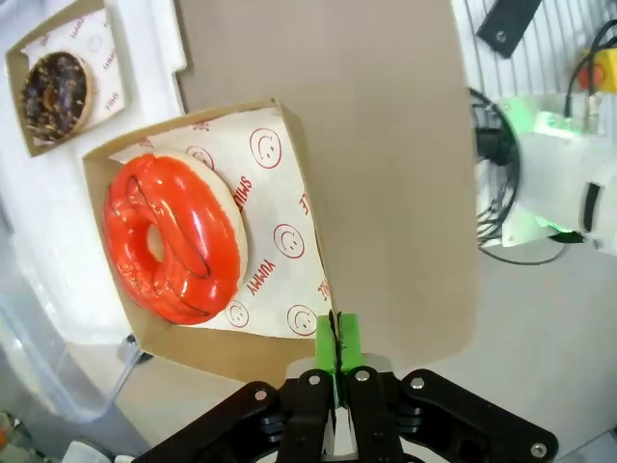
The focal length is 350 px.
Out of the red-glazed donut located at x=174, y=236 and the point at x=64, y=332, closest to the camera is the red-glazed donut located at x=174, y=236.
Out of the brown cardboard tray located at x=290, y=242 and the point at x=335, y=88, closest to the camera is the brown cardboard tray located at x=290, y=242.
Out of the point at x=117, y=205 and the point at x=582, y=261, closest to the camera is the point at x=117, y=205.
Out of the point at x=9, y=208 and the point at x=586, y=390, closest to the camera is the point at x=9, y=208.
distance from the red-glazed donut located at x=174, y=236 to the brown cardboard tray located at x=290, y=242 is roughly 2 in
